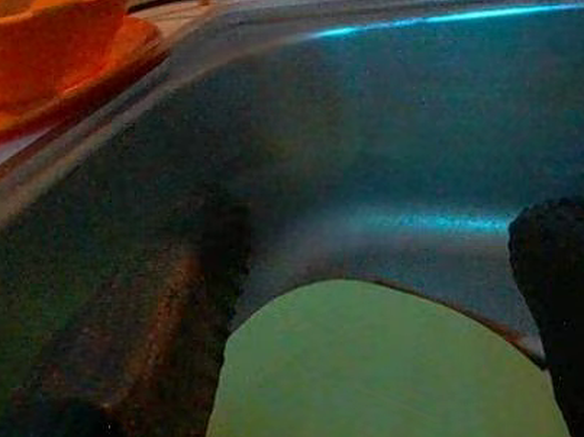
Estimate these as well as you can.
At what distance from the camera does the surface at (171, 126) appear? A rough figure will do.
It's 0.35 m away.
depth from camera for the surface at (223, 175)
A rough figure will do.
Somewhere near 0.38 m.
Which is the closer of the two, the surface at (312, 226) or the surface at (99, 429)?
Going with the surface at (99, 429).
